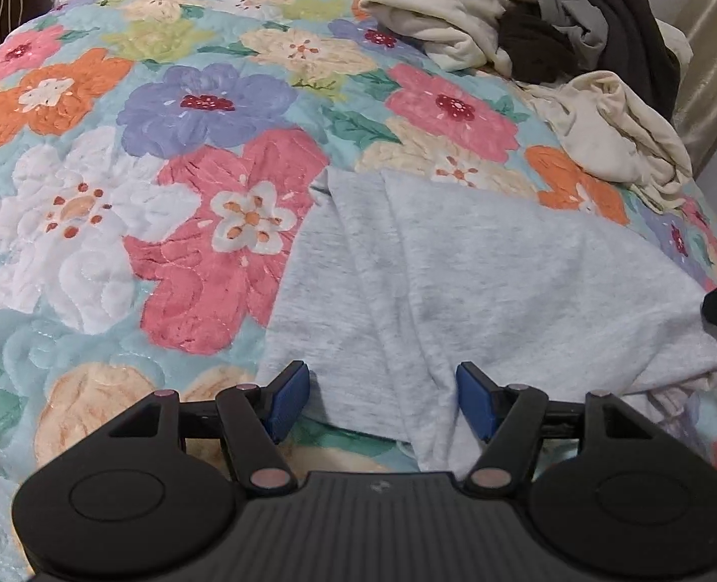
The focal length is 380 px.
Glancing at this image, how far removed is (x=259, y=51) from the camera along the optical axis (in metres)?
0.348

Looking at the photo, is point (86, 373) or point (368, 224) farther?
point (368, 224)

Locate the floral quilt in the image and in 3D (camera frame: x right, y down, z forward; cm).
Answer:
(147,197), at (-13.2, -5.7, 20.1)

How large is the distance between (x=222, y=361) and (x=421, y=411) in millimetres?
89

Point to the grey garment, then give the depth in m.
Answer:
[474, 283], 0.160 m

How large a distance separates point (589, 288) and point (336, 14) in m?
0.569

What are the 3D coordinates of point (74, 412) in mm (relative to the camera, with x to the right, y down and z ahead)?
(-112, 48, 109)

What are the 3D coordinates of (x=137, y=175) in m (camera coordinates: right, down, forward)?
(-0.147, -0.075, 0.208)

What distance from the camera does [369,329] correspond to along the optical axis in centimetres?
15.9

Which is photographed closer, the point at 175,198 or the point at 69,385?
the point at 69,385

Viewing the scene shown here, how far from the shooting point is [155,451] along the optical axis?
0.207 ft

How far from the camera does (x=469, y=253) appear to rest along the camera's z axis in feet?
0.557

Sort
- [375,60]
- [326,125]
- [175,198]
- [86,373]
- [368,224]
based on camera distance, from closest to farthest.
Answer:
1. [86,373]
2. [368,224]
3. [175,198]
4. [326,125]
5. [375,60]

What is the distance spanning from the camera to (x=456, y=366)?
148mm

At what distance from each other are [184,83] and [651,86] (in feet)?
2.494

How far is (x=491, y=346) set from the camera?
15.3cm

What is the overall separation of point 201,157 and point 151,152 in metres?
0.040

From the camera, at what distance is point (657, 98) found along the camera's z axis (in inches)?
18.80

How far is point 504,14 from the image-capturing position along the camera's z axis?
0.478 m
